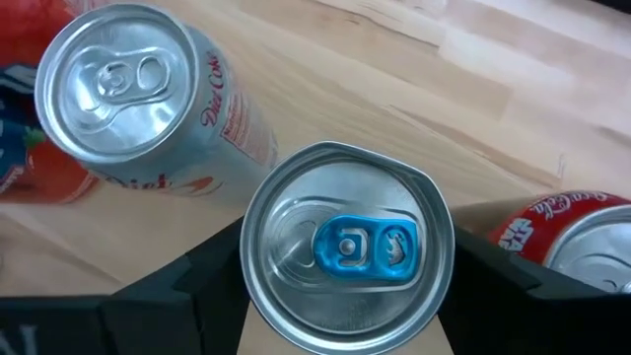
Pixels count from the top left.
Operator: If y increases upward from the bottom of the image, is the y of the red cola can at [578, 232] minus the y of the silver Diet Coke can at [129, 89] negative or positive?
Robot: negative
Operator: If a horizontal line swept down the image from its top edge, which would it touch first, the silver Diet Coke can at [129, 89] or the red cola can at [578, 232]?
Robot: the silver Diet Coke can
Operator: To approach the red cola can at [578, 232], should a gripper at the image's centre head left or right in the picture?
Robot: right
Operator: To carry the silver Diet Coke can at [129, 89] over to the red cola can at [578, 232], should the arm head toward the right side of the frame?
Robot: yes
